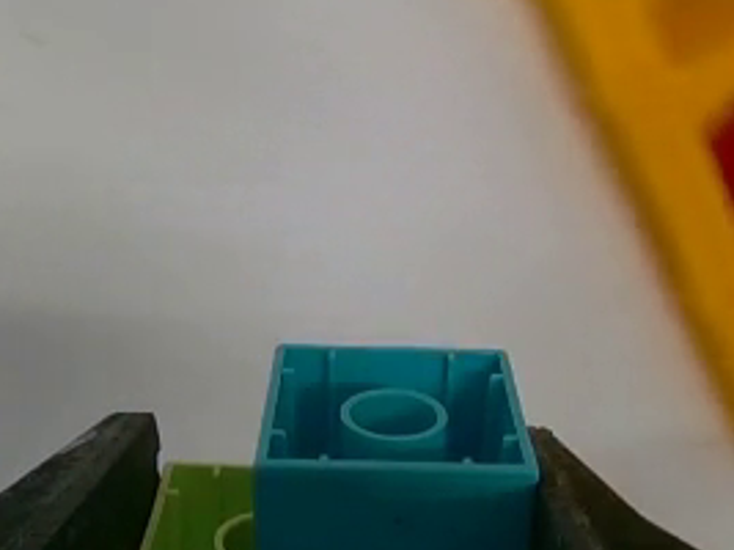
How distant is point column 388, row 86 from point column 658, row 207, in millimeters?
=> They're about 157 millimeters apart.
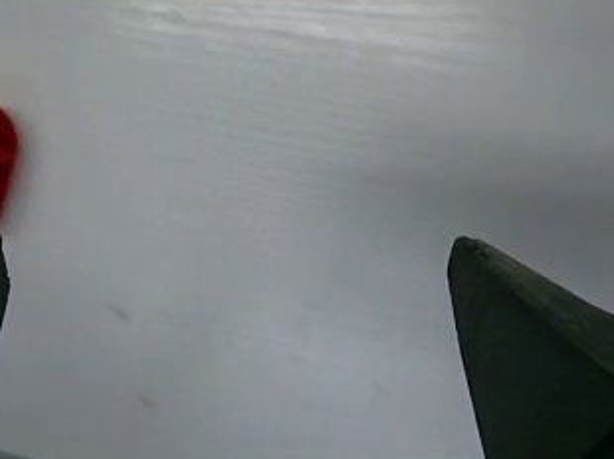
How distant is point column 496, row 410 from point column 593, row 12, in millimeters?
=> They're about 183 millimeters apart.
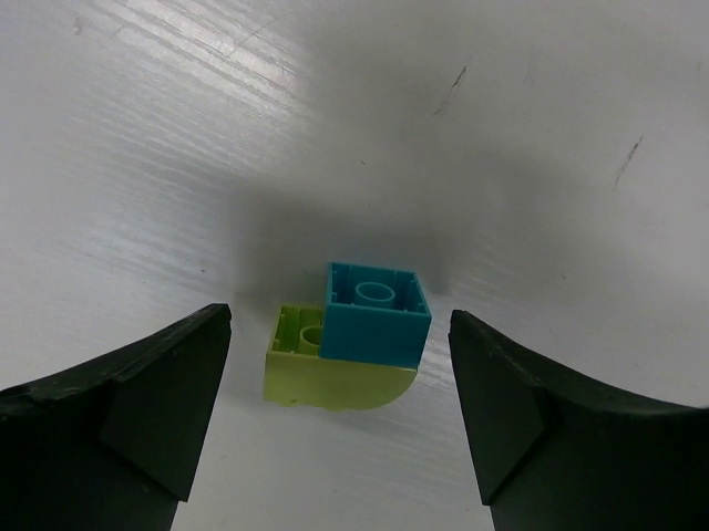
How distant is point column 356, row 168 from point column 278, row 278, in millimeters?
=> They're about 48 millimeters apart.
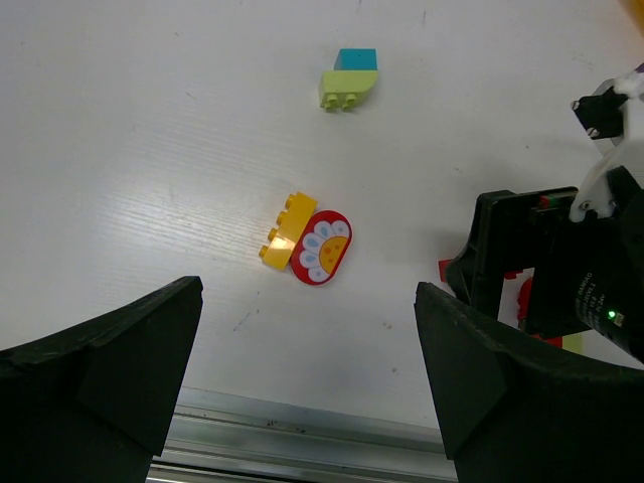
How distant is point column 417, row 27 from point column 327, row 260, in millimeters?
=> They're about 245 millimeters apart.
